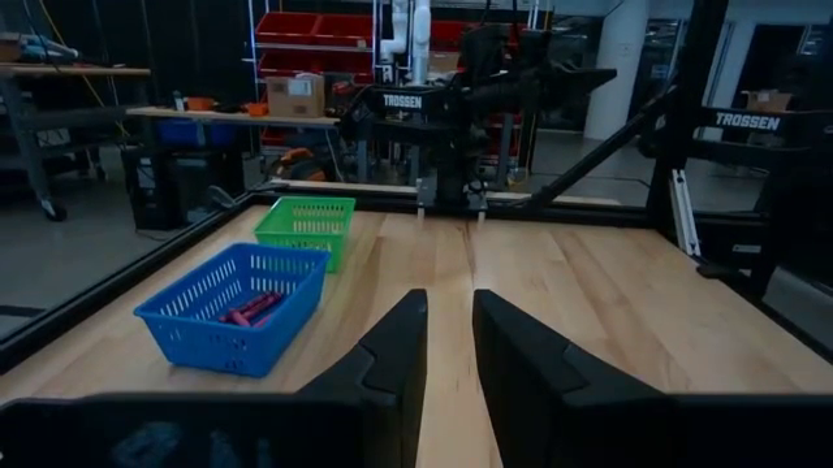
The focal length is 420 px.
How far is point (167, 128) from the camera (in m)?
3.040
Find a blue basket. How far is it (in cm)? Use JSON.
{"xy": [253, 268], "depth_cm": 46.2}
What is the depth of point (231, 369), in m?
0.345
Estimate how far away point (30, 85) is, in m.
2.962
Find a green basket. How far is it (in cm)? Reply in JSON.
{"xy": [305, 222], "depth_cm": 63.8}
